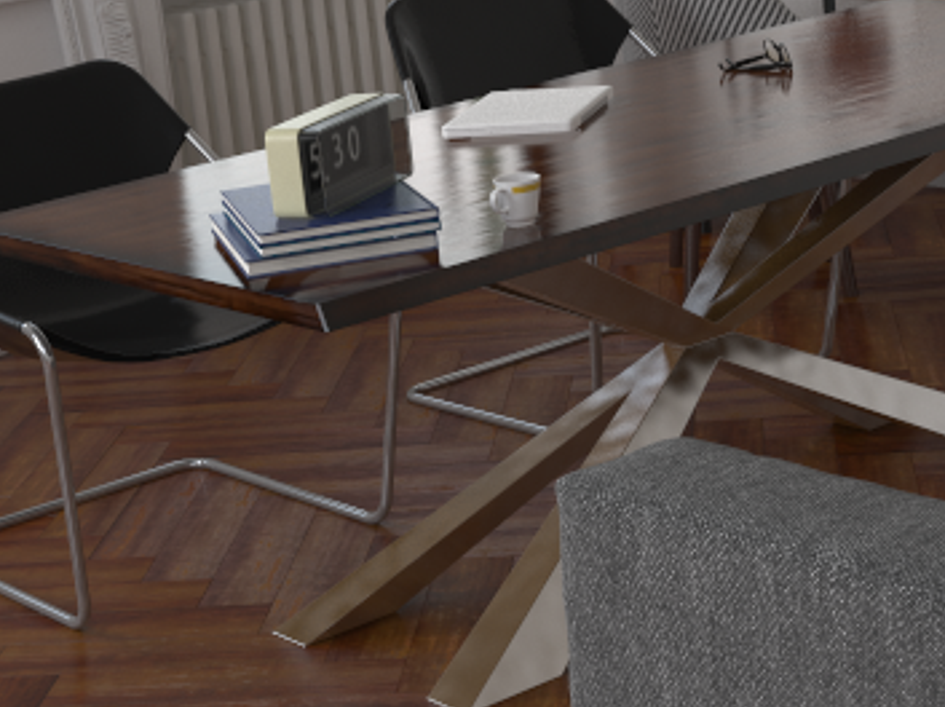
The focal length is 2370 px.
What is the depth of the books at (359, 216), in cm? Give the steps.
Edges: (232, 222), (427, 198)
True span ≈ 27.6 cm
Span in the image = √((427 - 232)² + (222 - 198)²) = 196 px
Distance from the camera = focal length · true span / span in the image = 2370 · 27.6 / 196 = 333.7 cm
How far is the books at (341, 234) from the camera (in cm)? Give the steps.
Edges: (217, 226), (438, 226)
True span ≈ 31.1 cm
Span in the image = 438 - 217 = 221 px
Distance from the camera = focal length · true span / span in the image = 2370 · 31.1 / 221 = 333.5 cm
